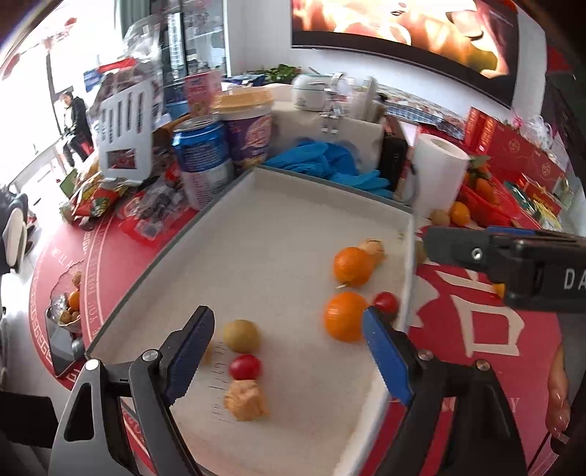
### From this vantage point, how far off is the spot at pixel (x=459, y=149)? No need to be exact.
22 cm

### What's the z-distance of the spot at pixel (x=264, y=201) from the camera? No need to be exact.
27 cm

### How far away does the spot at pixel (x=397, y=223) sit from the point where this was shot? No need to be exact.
24 cm

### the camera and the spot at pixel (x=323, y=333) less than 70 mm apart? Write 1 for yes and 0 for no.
0

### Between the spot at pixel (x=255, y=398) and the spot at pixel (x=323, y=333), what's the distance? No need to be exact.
8 cm

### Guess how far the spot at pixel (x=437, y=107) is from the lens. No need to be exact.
114 cm

